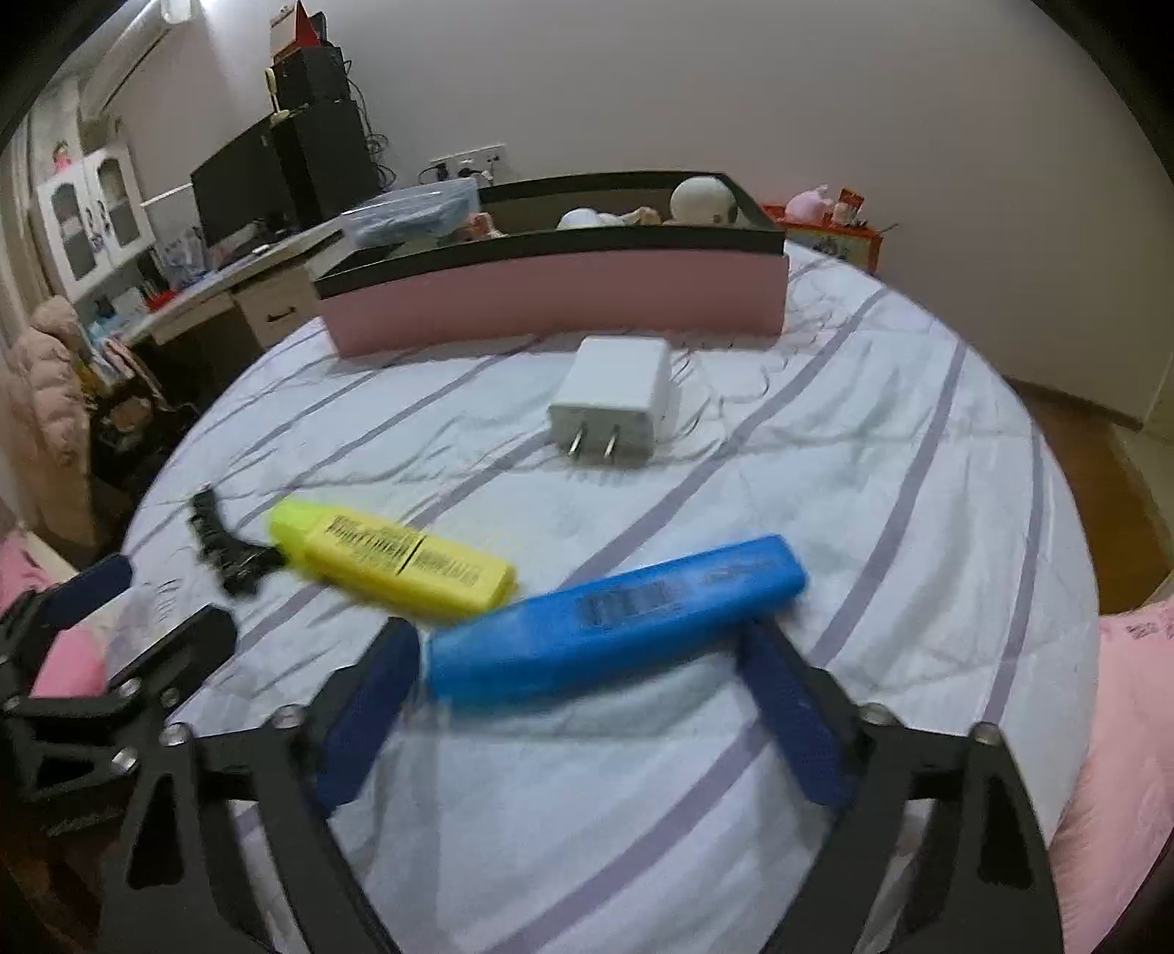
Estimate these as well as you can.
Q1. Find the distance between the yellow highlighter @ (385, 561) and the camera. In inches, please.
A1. 5.0 inches

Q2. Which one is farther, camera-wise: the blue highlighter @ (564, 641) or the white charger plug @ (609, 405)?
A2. the white charger plug

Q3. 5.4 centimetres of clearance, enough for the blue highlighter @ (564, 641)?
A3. yes

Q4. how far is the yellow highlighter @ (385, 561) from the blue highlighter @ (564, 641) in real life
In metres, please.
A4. 0.062 metres

